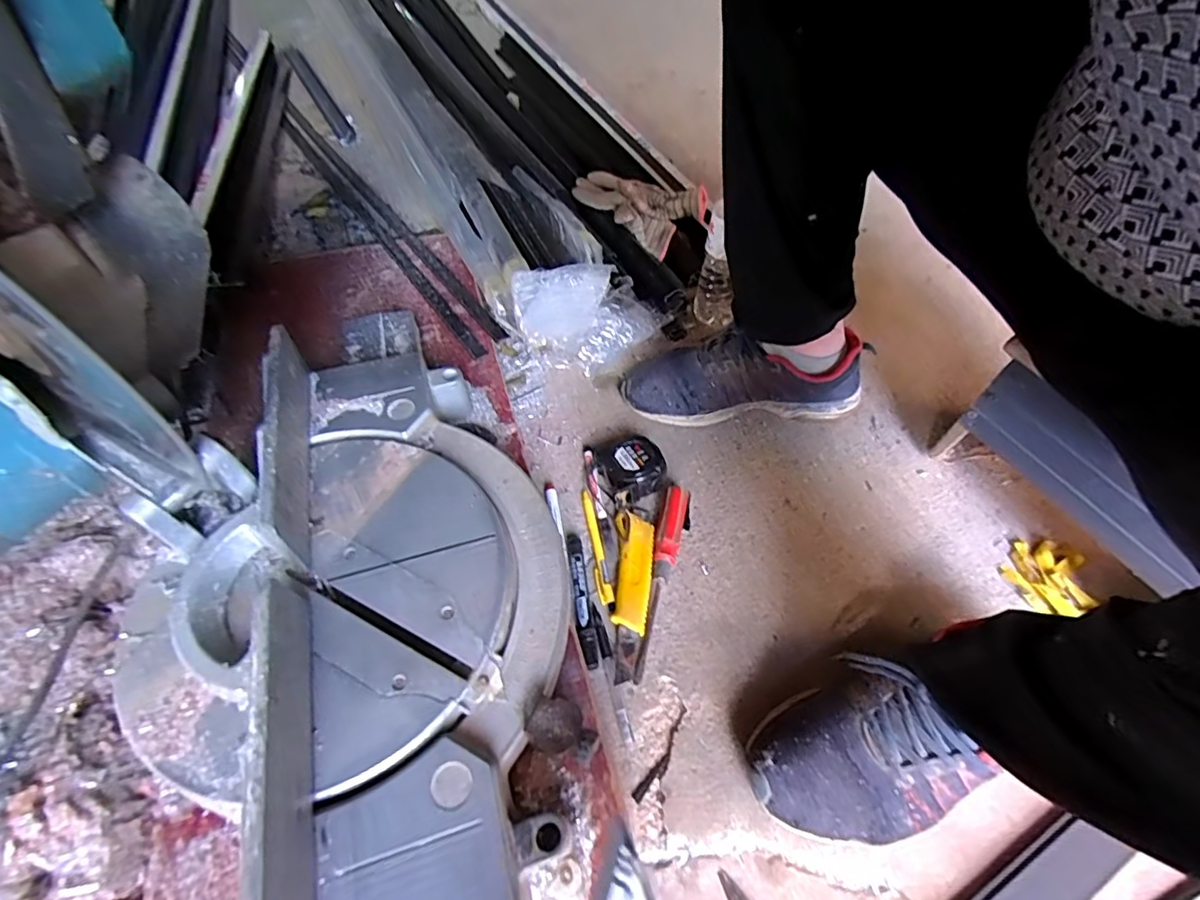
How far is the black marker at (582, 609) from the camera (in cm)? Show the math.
Opposite edges: (576, 534), (591, 669)
True span across the view ≈ 13.1 cm
Apparent span = √((591 − 576)² + (669 − 534)²) = 136 px
Focal length ≈ 550 px
Distance = focal length × true span / apparent span = 550 × 13.1 / 136 = 53.0 cm
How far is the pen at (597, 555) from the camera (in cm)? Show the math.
Opposite edges: (583, 488), (609, 608)
True span across the view ≈ 12.6 cm
Apparent span = √((609 − 583)² + (608 − 488)²) = 123 px
Distance = focal length × true span / apparent span = 550 × 12.6 / 123 = 56.3 cm
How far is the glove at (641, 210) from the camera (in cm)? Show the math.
Opposite edges: (576, 179), (669, 248)
True span across the view ≈ 17.7 cm
Apparent span = √((669 − 576)² + (248 − 179)²) = 116 px
Distance = focal length × true span / apparent span = 550 × 17.7 / 116 = 83.9 cm
